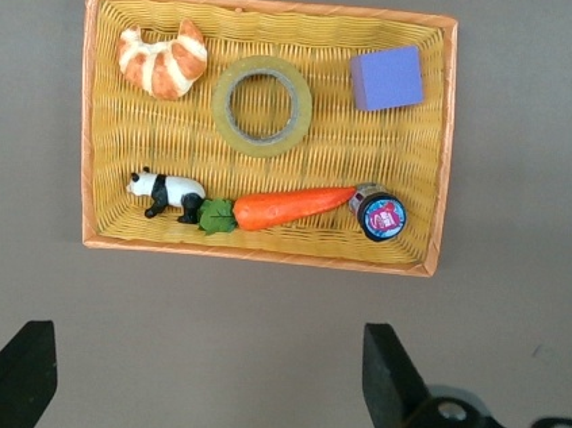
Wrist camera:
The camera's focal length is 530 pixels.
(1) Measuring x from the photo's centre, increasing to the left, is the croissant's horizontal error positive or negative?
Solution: positive
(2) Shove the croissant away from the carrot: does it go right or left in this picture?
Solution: left
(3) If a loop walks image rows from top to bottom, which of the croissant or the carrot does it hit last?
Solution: the carrot
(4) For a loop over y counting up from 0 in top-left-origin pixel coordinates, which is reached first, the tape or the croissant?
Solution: the croissant
